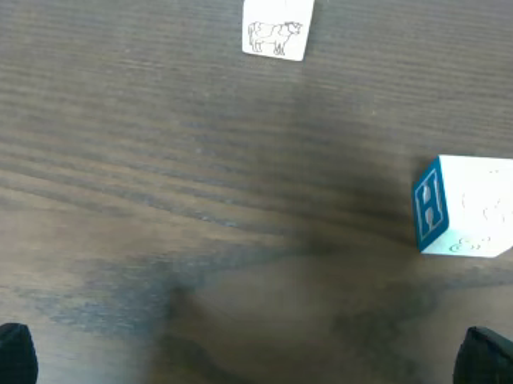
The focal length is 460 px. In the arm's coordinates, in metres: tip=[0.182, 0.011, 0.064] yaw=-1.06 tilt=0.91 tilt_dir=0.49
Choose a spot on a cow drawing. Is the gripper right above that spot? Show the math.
Cow drawing: pixel (274, 33)
Spot straight below the gripper: (233, 376)
Gap right in the picture ≈ 0.017 m
Gap up in the picture ≈ 0.143 m
Picture right, in the arm's axes = (cos(yaw), sin(yaw)) = (cos(-1.06), sin(-1.06)) = (0.489, -0.872)
Picture up, in the arm's axes = (-sin(yaw), cos(yaw)) = (0.872, 0.489)
Move = gap right × picture right + gap up × picture up = 0.017 × (0.489, -0.872) + 0.143 × (0.872, 0.489) = (0.133, 0.055) m
Target = tip + move = (0.182, 0.011) + (0.133, 0.055) = (0.315, 0.066) m
Distance to move = √(0.133² + 0.055²) = 0.144 m
Lined up (within 0.02 m)? 0.144 ≥ 0.02, so no
